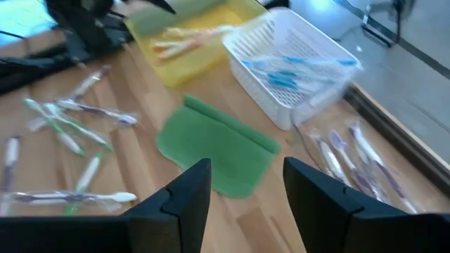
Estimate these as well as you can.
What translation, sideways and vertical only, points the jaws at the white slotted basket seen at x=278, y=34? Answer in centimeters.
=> 8.7 centimeters right, 6.7 centimeters up
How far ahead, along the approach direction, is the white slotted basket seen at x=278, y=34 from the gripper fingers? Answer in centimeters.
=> about 39.4 centimeters
